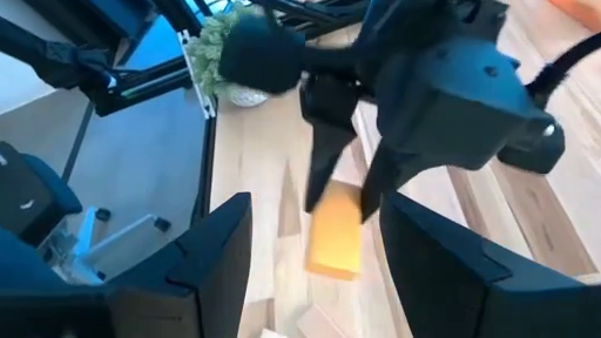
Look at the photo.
The orange block at pixel (332, 259) is located 114 mm from the end effector's fingertips.
